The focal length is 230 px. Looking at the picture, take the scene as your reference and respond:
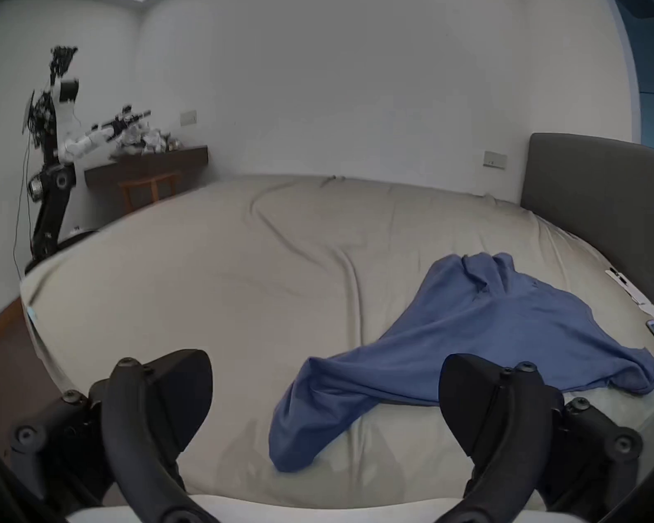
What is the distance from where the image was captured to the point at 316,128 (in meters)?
1.288

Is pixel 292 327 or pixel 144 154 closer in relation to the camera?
pixel 292 327

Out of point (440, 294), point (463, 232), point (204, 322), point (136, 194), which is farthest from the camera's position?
point (136, 194)

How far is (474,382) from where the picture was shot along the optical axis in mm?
67

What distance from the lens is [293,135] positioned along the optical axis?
1333 millimetres

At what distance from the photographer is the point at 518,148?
3.516 ft

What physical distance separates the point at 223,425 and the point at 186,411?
7.24 inches

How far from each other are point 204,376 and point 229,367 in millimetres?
209

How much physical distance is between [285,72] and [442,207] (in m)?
1.228

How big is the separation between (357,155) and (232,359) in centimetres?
134.6

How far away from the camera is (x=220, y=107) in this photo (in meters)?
1.295

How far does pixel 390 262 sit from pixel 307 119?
119.3 cm

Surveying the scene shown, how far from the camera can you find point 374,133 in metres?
1.245

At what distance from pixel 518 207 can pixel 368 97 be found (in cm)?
113.8

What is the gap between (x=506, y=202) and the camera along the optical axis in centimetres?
116.8

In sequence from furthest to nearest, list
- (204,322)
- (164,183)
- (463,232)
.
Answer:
(164,183) → (463,232) → (204,322)

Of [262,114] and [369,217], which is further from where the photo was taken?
[262,114]

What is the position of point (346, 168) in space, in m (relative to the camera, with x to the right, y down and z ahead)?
(0.124, -0.575, 1.381)

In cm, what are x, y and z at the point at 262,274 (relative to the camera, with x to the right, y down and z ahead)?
(-12.7, 2.7, 44.9)

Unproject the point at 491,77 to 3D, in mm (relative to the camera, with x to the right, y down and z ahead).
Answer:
(1026, -1105, 898)

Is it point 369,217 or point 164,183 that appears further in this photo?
point 164,183

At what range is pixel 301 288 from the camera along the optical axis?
1.349ft

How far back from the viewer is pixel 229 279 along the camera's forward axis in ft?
1.402
